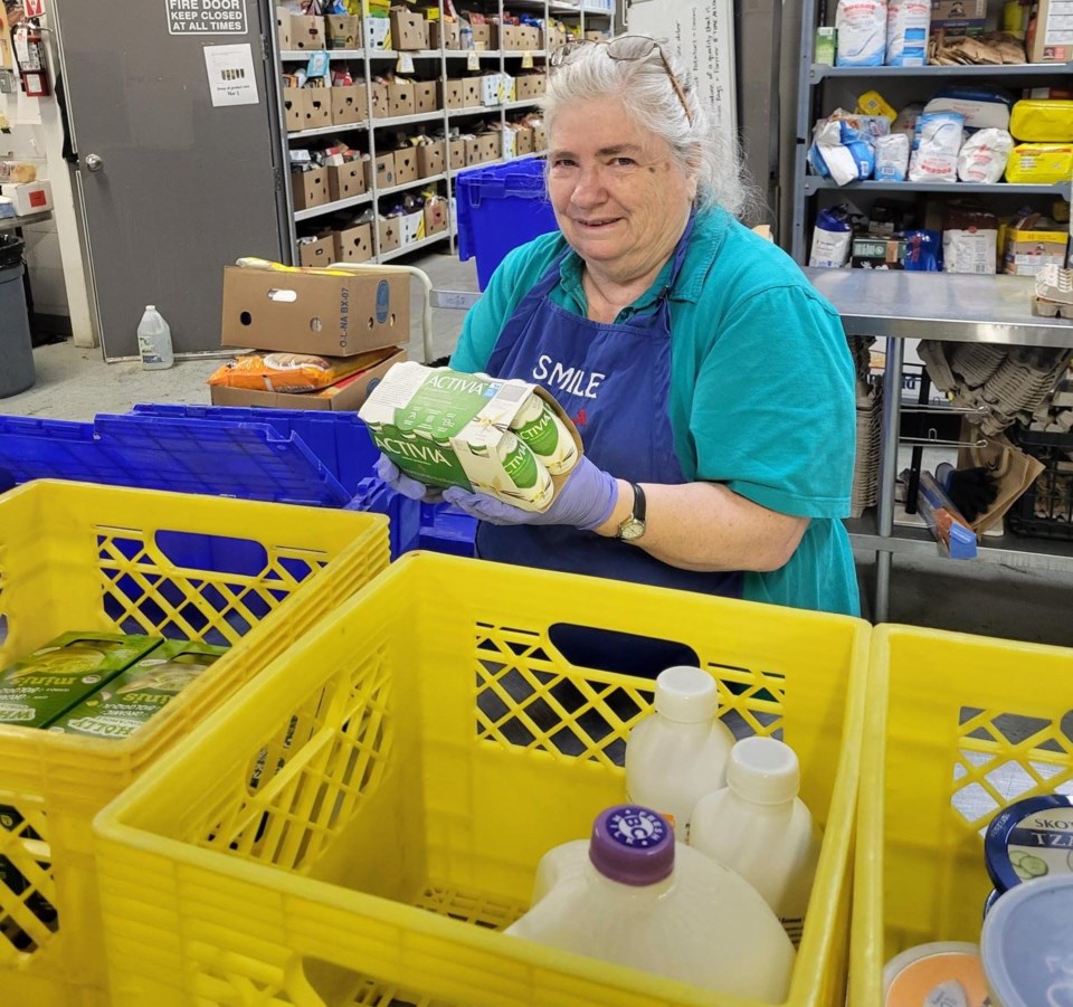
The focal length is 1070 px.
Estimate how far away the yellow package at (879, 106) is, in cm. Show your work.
Edges: (856, 100), (897, 112)
Physical size ≈ 18.3 cm
Apparent size = √((897 − 856)² + (112 − 100)²) = 43 px
Distance = focal length × physical size / apparent size = 1070 × 18.3 / 43 = 455.4 cm
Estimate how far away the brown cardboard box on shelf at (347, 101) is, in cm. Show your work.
Edges: (349, 85), (349, 124)
Physical size ≈ 25.0 cm
Apparent size = 124 − 85 = 39 px
Distance = focal length × physical size / apparent size = 1070 × 25.0 / 39 = 685.9 cm
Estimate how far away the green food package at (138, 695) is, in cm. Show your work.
Edges: (49, 730), (227, 650)
Physical size ≈ 19.6 cm
Apparent size = √((227 − 49)² + (730 − 650)²) = 195 px
Distance = focal length × physical size / apparent size = 1070 × 19.6 / 195 = 107.5 cm
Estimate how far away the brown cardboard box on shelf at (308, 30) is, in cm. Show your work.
Edges: (308, 15), (308, 50)
Physical size ≈ 20.9 cm
Apparent size = 50 − 15 = 35 px
Distance = focal length × physical size / apparent size = 1070 × 20.9 / 35 = 638.9 cm
